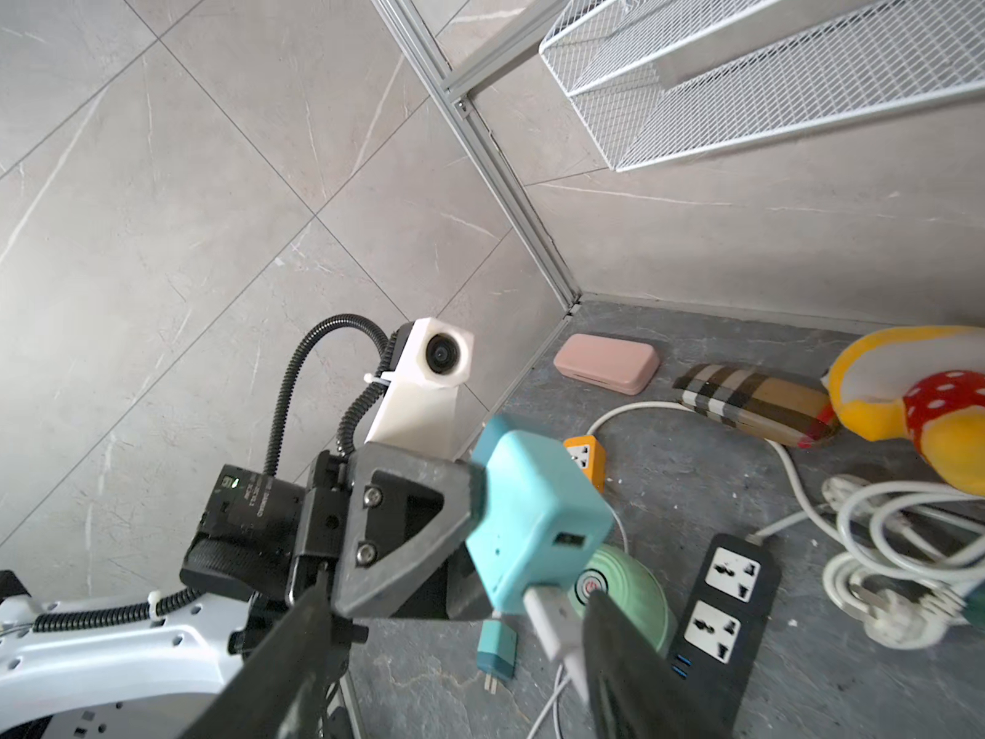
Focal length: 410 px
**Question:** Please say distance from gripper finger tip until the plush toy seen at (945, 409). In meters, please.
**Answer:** 0.38

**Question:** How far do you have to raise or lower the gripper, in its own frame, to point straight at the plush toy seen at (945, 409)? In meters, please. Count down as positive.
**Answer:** 0.06

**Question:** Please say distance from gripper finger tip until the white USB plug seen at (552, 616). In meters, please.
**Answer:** 0.03

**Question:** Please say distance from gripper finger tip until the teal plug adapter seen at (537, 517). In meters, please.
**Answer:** 0.03

